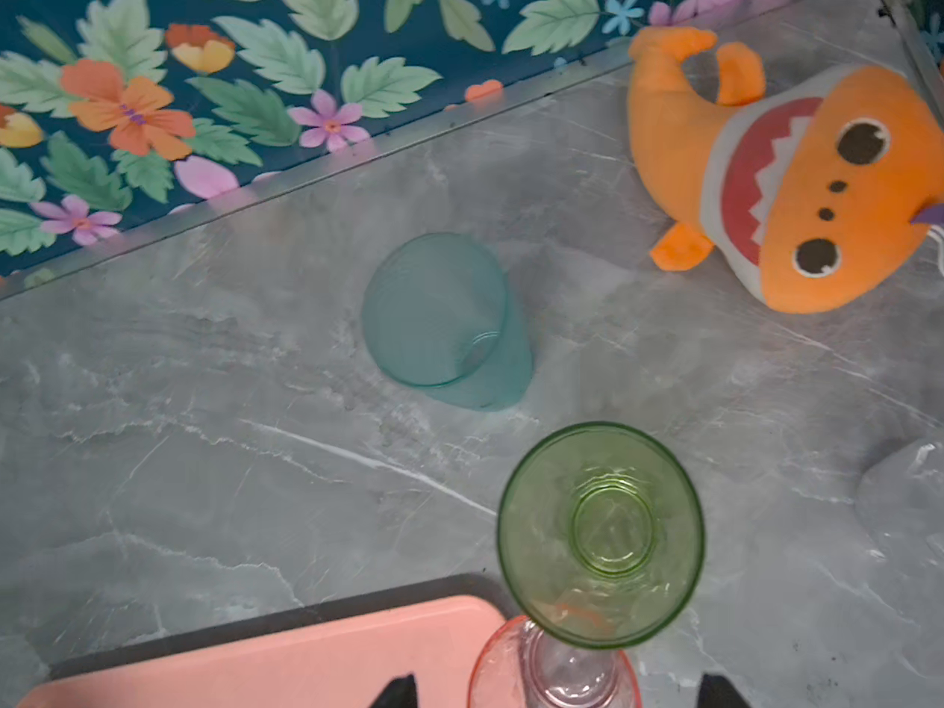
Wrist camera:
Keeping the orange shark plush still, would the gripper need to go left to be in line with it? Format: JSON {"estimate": false}
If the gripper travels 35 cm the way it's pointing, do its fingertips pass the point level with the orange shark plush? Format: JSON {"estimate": true}
